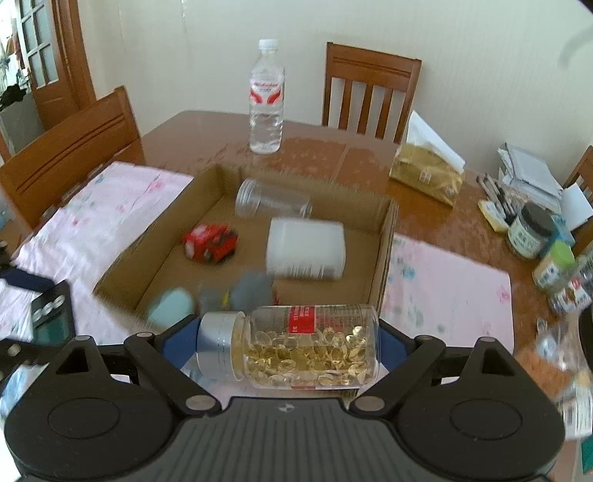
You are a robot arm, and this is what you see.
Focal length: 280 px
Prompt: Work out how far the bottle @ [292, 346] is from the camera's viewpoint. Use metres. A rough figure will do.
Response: 0.12 metres

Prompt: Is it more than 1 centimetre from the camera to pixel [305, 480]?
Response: yes

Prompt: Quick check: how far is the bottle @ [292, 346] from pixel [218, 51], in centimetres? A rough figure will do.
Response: 147 centimetres

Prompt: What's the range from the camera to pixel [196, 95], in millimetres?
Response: 1363 millimetres

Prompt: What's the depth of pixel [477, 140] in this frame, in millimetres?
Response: 1049 millimetres

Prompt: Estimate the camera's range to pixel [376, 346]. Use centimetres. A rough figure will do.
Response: 11 centimetres

